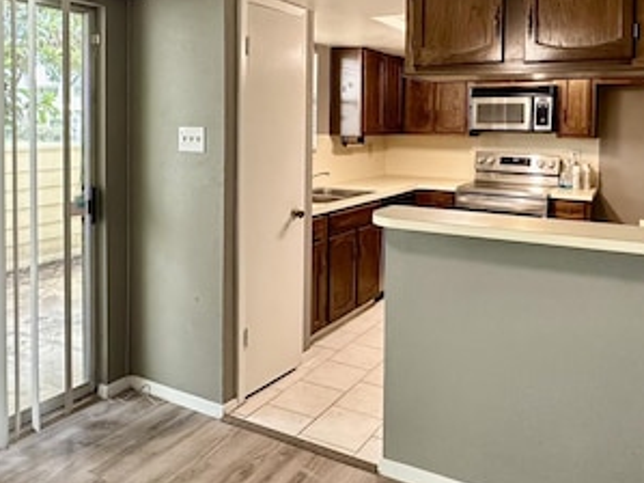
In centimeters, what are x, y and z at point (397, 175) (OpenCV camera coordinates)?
(79, -70, 580)

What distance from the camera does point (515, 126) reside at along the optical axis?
4588 mm

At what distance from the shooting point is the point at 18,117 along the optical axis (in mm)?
2624

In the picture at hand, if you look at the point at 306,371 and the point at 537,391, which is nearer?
the point at 537,391

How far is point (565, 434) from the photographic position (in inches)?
88.3

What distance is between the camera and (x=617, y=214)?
15.5 ft

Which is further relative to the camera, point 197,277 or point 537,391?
point 197,277

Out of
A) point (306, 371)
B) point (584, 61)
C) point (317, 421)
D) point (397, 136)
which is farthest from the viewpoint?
point (397, 136)

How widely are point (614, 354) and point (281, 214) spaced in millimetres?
1912

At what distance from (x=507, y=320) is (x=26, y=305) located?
2.25 meters

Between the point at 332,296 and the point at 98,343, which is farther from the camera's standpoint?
the point at 332,296

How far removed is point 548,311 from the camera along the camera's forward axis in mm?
2206

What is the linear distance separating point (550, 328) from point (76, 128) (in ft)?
7.96

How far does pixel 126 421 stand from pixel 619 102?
14.0 feet

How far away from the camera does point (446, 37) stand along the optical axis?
2348mm

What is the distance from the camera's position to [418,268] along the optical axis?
247 cm

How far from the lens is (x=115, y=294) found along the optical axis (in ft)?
10.9

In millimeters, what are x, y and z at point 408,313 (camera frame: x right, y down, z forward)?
(381, 289, 2537)

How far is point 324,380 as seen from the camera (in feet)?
11.7

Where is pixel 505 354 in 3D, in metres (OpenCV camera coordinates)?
(0.73, 0.43, 2.33)

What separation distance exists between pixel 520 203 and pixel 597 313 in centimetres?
248

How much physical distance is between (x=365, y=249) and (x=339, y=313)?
53 cm

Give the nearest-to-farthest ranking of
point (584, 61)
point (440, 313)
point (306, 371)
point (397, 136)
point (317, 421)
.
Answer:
point (584, 61)
point (440, 313)
point (317, 421)
point (306, 371)
point (397, 136)
